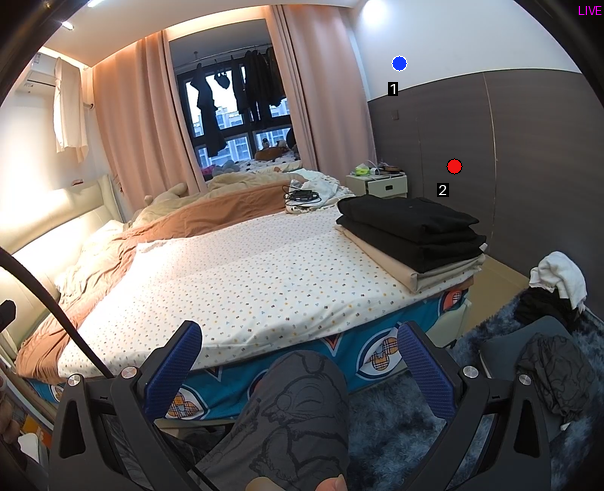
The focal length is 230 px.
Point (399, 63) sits 124 cm from the camera.
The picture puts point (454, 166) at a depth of 127 cm.
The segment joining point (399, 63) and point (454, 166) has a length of 87 cm.
